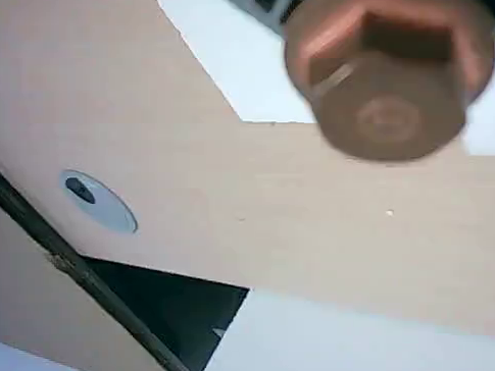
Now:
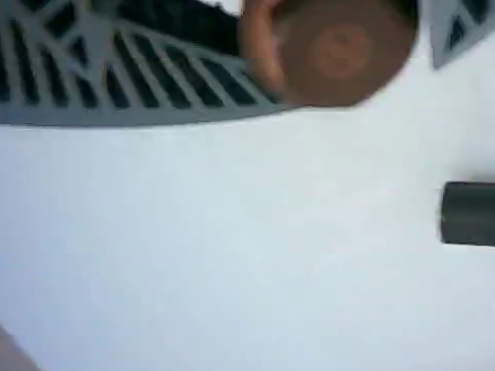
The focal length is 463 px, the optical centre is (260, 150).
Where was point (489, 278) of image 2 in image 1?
out of view
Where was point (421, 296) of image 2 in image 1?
out of view
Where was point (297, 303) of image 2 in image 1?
out of view
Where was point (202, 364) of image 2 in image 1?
out of view
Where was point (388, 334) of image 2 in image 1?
out of view
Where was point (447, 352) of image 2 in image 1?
out of view
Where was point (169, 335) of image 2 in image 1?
out of view
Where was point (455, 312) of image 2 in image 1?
out of view
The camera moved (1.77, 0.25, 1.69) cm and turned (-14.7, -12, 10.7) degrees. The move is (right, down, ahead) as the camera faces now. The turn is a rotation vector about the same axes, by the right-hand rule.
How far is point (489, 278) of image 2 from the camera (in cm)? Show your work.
Match in image 1: out of view, so can't triangulate
Depth by eye ≈ 27.9 cm
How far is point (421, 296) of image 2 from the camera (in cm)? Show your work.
Match in image 1: out of view, so can't triangulate
Depth by eye ≈ 25.8 cm
